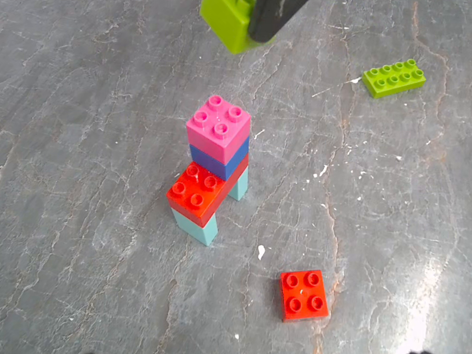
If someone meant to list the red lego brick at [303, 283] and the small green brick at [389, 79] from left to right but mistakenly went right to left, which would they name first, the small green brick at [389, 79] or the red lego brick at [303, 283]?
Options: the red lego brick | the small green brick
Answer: the small green brick
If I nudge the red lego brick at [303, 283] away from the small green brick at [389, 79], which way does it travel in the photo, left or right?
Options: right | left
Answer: left
